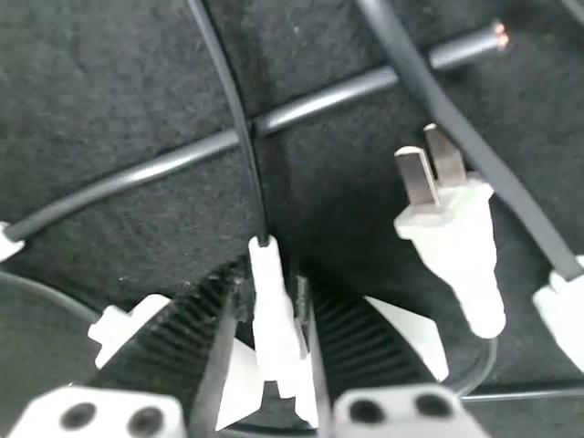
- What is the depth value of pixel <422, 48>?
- about 8.2 centimeters
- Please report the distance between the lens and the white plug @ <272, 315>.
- about 11.1 centimeters
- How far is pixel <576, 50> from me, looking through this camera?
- about 8.1 centimeters
